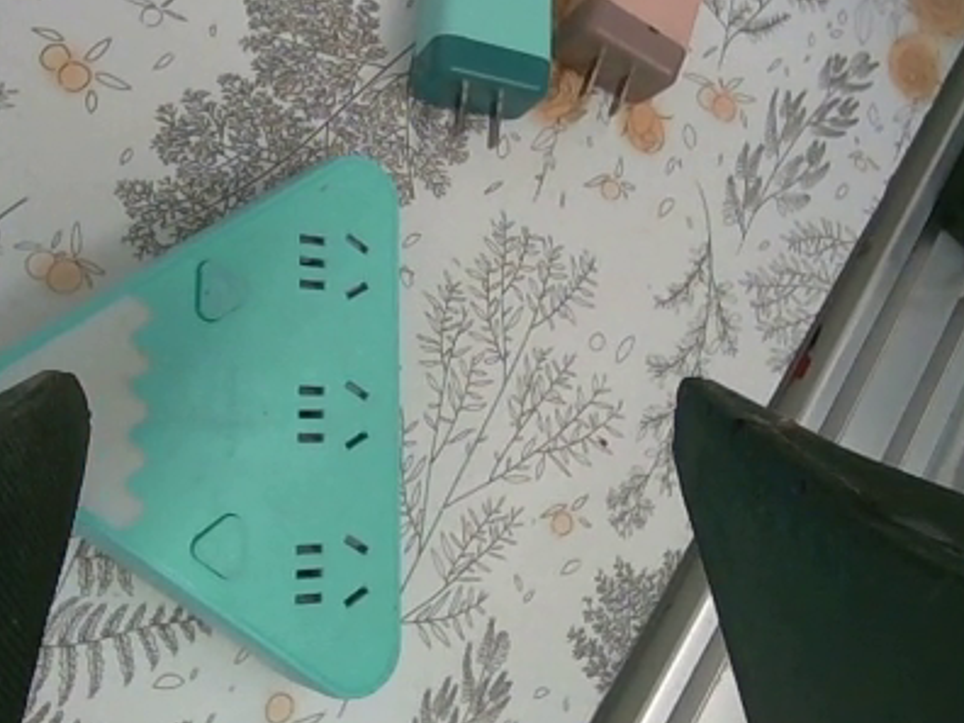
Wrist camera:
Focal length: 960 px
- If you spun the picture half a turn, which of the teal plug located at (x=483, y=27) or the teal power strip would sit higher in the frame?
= the teal power strip
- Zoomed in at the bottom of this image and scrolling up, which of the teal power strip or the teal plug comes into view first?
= the teal power strip
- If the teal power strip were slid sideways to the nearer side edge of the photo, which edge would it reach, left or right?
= left
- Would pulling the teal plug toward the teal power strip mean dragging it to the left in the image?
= yes
